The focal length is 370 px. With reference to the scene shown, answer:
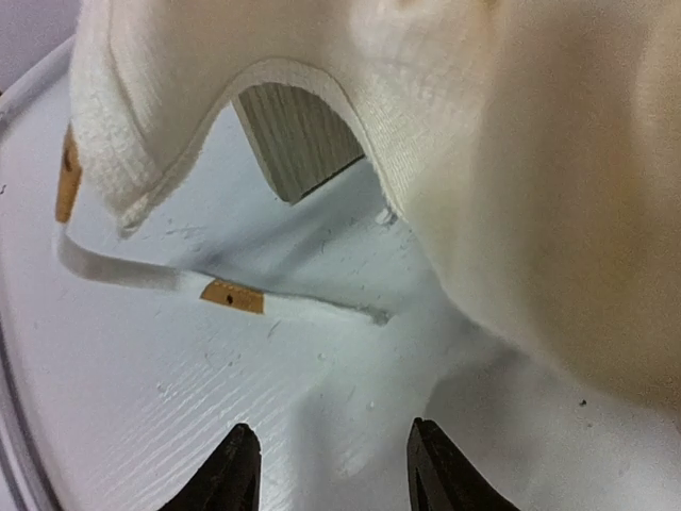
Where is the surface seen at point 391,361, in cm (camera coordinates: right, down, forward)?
(2.2, 4.0, 13.7)

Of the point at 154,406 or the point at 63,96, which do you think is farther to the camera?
the point at 63,96

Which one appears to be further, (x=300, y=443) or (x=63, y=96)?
(x=63, y=96)

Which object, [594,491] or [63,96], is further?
[63,96]

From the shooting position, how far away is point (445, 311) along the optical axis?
142mm

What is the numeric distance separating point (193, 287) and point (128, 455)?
8.5 cm

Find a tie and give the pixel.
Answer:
(228, 295)

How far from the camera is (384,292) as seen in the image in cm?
15.0

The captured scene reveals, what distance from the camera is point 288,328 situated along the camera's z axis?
148 millimetres

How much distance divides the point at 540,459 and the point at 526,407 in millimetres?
22

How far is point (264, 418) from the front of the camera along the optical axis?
0.13m

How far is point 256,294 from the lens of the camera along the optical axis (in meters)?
0.16

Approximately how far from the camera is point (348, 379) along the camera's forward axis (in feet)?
0.45

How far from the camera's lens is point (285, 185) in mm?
161

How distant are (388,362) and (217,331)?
7.4 cm

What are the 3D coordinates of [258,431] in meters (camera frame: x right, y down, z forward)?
(-0.029, 0.068, 0.130)

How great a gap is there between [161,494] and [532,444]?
0.15 m

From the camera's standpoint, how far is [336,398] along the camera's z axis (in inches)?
5.23
